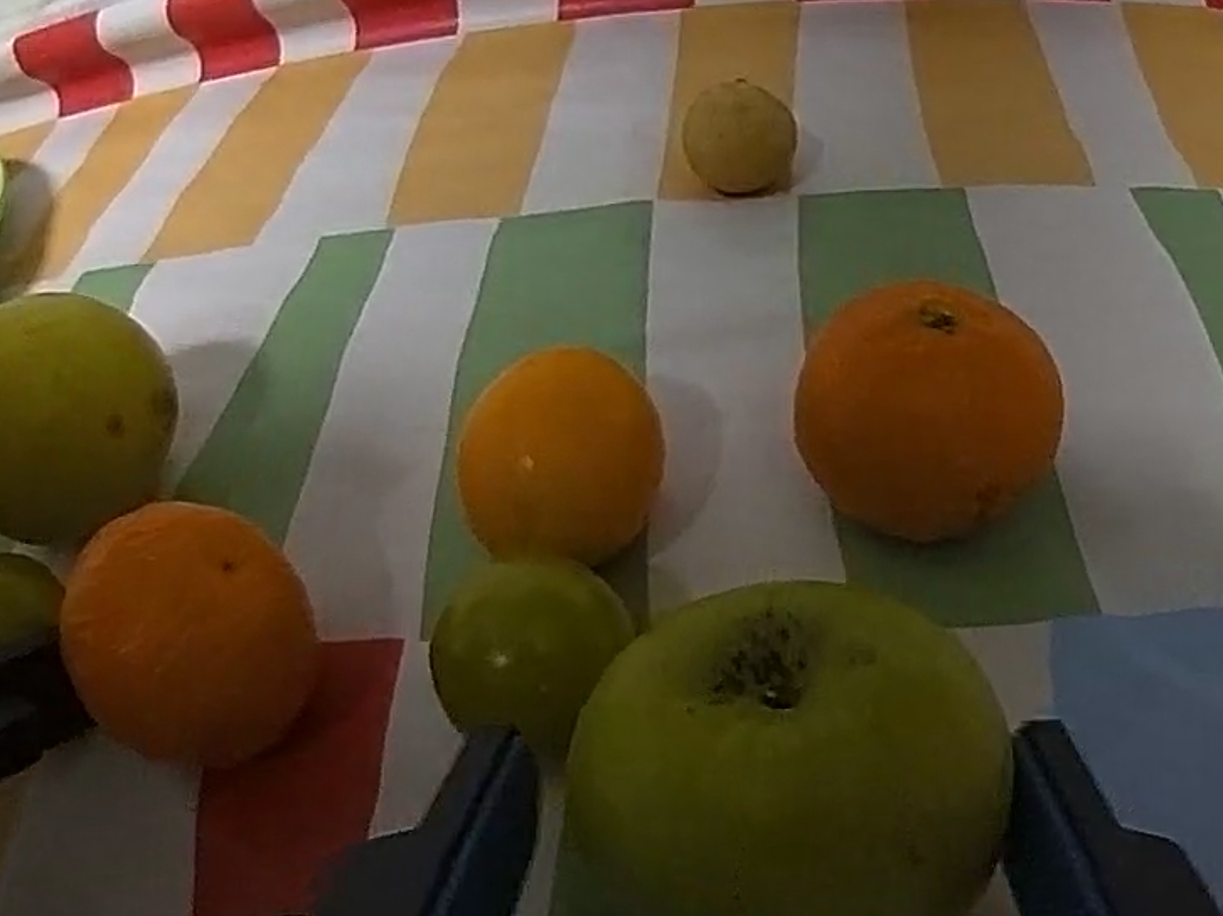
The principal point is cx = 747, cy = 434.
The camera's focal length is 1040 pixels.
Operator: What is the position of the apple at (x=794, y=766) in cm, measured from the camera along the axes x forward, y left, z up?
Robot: (9.8, -0.3, -3.0)
